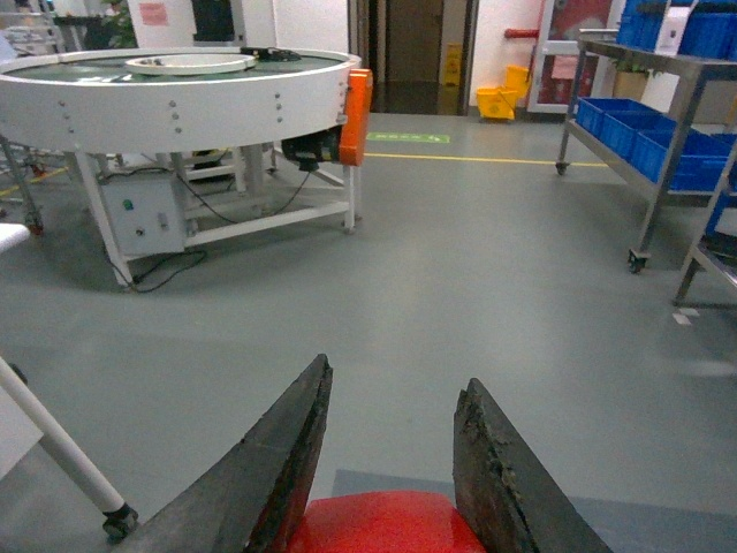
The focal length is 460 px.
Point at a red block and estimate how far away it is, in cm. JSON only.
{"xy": [380, 524], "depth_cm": 7.3}
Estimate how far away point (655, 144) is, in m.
2.03
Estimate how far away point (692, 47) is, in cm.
212.3
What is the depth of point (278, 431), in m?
0.07
